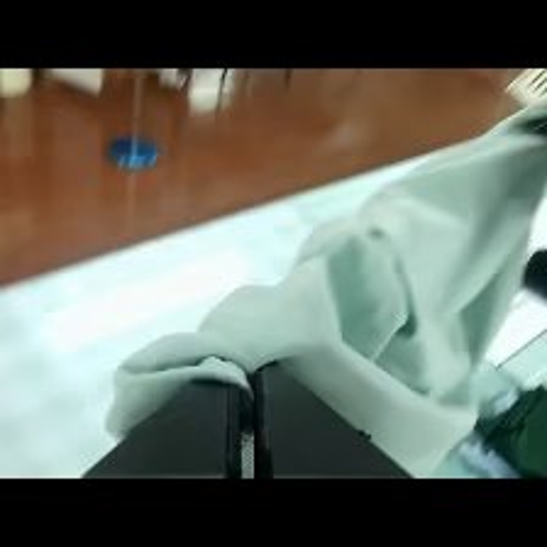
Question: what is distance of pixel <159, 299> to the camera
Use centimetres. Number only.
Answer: 92.2

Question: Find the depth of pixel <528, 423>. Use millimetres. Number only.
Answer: 789

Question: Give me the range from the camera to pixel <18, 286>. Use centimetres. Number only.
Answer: 87.5

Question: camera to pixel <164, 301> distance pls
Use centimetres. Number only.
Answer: 92.1

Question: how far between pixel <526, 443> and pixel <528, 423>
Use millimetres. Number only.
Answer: 27

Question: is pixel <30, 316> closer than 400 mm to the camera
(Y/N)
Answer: N

